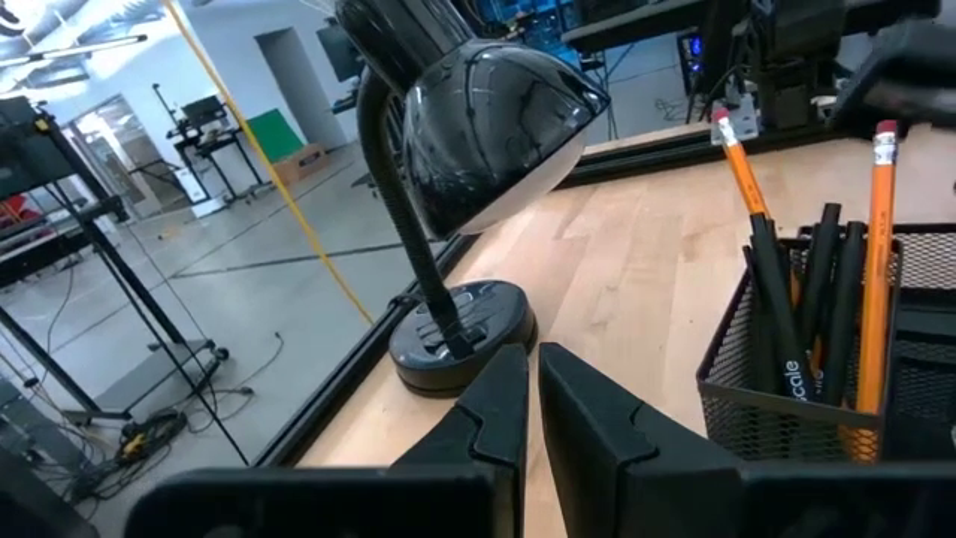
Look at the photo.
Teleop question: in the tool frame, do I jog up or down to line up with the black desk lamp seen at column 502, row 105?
Up
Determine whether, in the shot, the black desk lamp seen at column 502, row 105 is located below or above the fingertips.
Above
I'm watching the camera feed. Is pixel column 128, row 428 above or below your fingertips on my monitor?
Below
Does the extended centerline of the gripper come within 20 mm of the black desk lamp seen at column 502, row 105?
Nope
